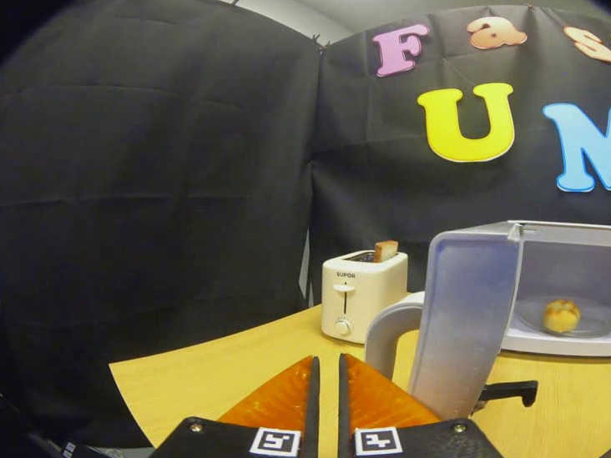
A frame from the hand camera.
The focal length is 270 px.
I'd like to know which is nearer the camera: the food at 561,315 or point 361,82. the food at 561,315
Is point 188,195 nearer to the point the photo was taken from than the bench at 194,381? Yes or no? no
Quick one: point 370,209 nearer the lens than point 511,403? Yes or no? no
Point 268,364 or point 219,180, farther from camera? point 219,180
